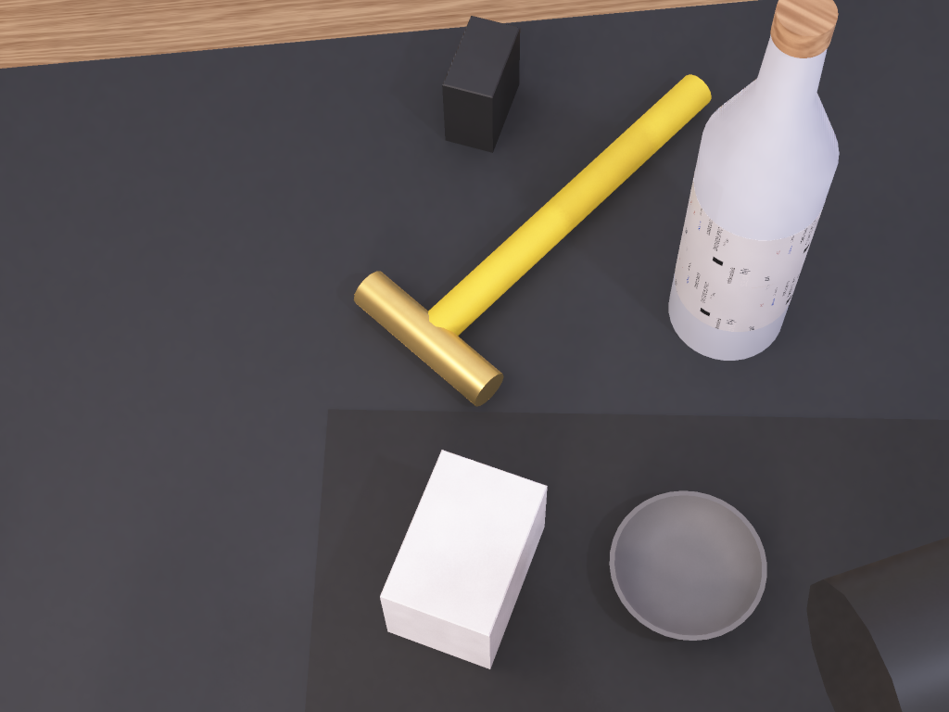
Would you say the bottle at pixel <757, 194> sits under 2000mm away from the camera? Answer in JSON.
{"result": true}
Tell me how far into the scene the spot at pixel <131, 271> sits, measured from the camera. Report lengths in mm. Answer in JSON.
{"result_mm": 1030}
how far away is the box at pixel <481, 83> from the camera in this shot
Report lengths in mm. Answer in JSON.
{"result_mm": 1016}
How far away from the viewer does the bowl at pixel <688, 565> sit? Report lengths in mm. Answer in JSON.
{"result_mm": 923}
Range to the spot at pixel <943, 194>? Report lengths in mm. Answer in JSON.
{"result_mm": 1047}
The spot at pixel <676, 328> is it farther from camera than the spot at pixel <809, 617>? Answer in JSON.
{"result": true}
Say the depth of the spot at pixel <468, 478>. Report lengths in mm. Answer in JSON.
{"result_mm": 882}
the depth at the spot at pixel <681, 299>? Report lengths in mm. Answer in JSON.
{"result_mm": 965}
